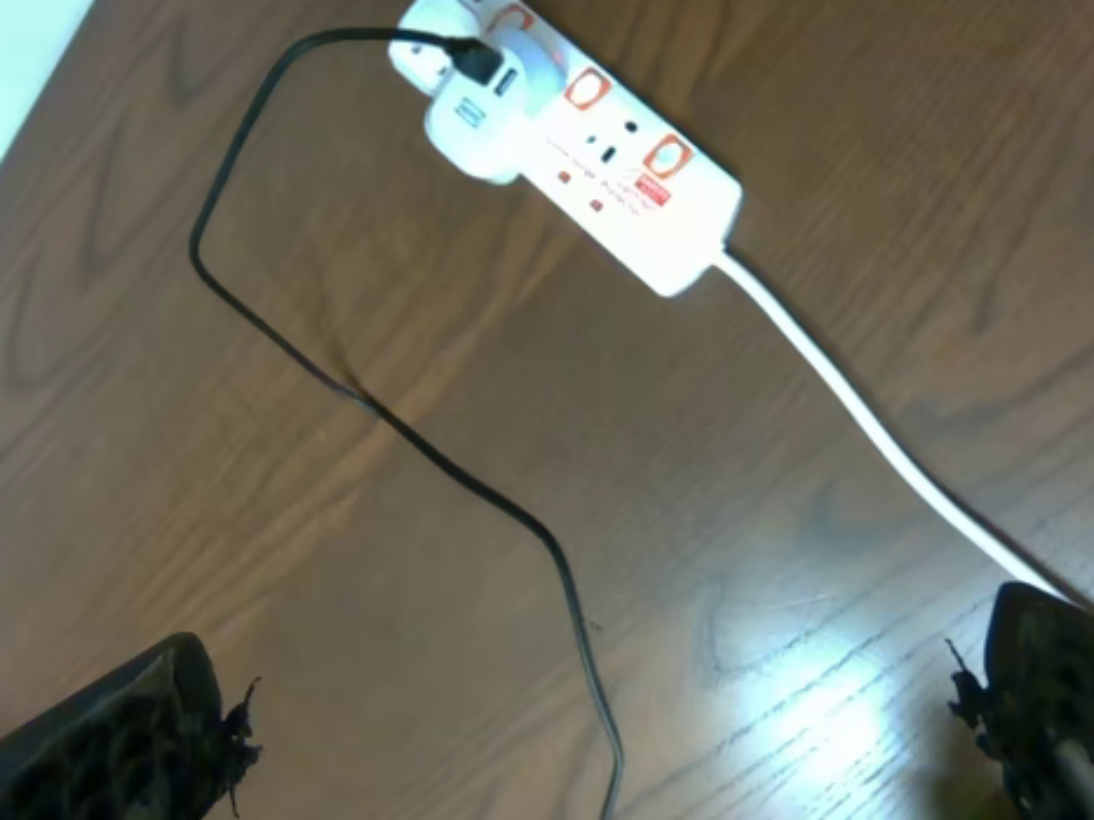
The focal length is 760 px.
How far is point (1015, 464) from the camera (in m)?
0.358
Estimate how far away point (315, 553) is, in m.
0.473
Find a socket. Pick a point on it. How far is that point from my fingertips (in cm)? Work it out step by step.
Where the fingertips would meet: pixel (571, 673), depth ≈ 9.5 cm
Socket: pixel (609, 160), depth ≈ 37.9 cm
Forward = object depth − fingertip depth = 37.9 − 9.5 = 28.4 cm
Right of the fingertips ≈ 1.8 cm
Down from the fingertips ≈ -15.0 cm
Distance = √(forward² + right² + down²) = √(28.4² + 1.8² + (-15.0)²) = 32.2 cm
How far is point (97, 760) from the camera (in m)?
0.071
